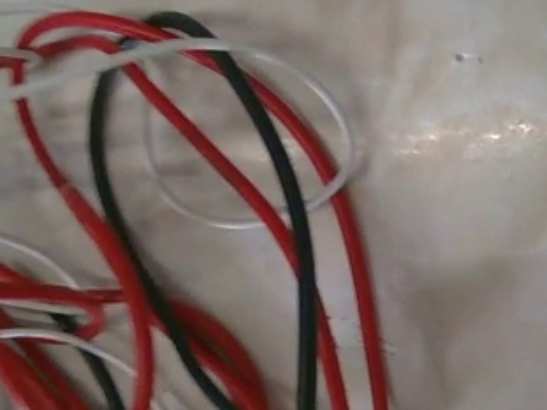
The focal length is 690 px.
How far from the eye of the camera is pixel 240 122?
147 millimetres

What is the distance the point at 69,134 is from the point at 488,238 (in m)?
0.102

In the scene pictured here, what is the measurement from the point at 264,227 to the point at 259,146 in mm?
17

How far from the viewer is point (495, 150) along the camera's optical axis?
12.2 centimetres

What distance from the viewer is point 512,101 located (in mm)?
119

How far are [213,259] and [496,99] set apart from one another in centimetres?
7.1

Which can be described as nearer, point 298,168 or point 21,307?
point 298,168

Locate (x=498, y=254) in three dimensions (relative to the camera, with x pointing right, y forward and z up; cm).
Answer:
(4.1, 12.4, -0.9)

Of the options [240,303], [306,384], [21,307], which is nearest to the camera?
[306,384]

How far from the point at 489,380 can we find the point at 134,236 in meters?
0.087

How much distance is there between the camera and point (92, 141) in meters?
0.163

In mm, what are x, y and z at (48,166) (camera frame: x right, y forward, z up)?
(-54, 172, 9)

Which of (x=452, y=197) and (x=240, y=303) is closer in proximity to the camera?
(x=452, y=197)

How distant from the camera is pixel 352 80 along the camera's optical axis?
0.436 ft

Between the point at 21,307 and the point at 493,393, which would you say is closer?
the point at 493,393

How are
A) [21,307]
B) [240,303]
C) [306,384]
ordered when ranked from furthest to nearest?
[21,307] → [240,303] → [306,384]

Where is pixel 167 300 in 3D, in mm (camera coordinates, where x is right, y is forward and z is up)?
(-24, 162, -22)

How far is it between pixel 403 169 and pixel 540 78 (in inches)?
1.17

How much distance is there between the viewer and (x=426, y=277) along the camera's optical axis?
13.2cm

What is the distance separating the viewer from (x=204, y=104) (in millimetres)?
150

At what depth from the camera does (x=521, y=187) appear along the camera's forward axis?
12.0 cm

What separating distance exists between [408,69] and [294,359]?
0.216ft

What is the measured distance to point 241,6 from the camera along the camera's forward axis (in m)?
0.142
